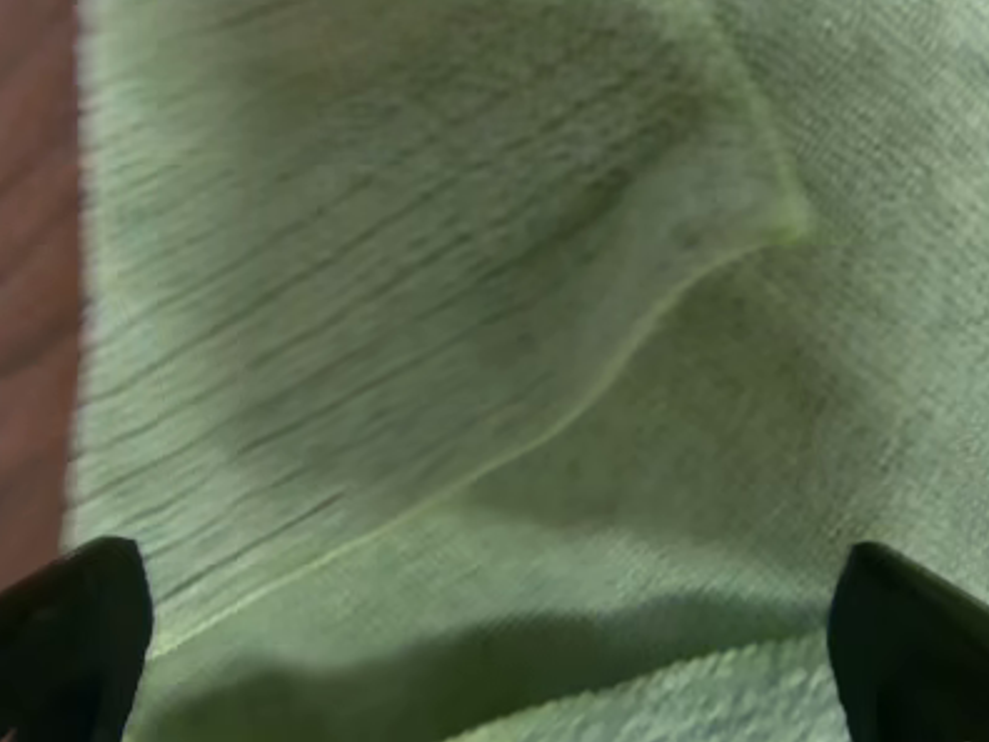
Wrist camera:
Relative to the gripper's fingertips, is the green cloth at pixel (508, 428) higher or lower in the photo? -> higher
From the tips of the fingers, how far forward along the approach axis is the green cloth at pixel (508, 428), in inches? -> 1.5in
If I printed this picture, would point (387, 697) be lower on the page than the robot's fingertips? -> yes
